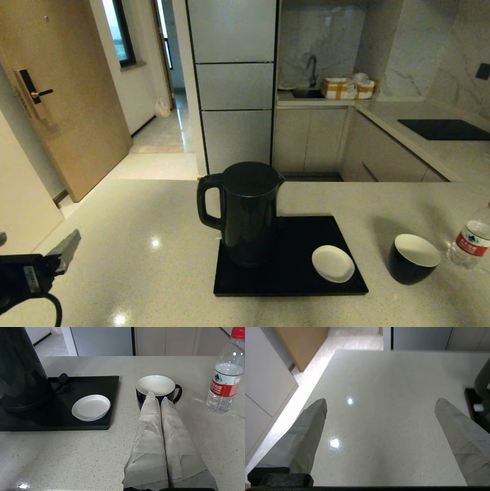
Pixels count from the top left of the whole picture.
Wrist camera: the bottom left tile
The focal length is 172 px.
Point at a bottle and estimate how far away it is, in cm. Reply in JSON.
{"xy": [226, 372], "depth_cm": 38.4}
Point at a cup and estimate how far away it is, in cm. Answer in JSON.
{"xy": [156, 386], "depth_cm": 45.3}
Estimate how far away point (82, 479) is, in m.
0.327
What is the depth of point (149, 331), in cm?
179.7
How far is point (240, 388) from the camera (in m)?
0.532
